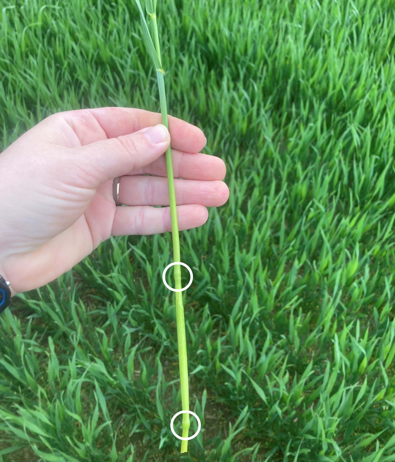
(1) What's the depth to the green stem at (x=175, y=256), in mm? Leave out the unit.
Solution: 301
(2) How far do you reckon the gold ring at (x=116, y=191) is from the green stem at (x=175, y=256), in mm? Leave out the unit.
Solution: 94
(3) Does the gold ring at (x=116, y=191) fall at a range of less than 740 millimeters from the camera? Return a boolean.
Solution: True
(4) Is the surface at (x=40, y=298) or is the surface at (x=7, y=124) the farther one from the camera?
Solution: surface at (x=7, y=124)
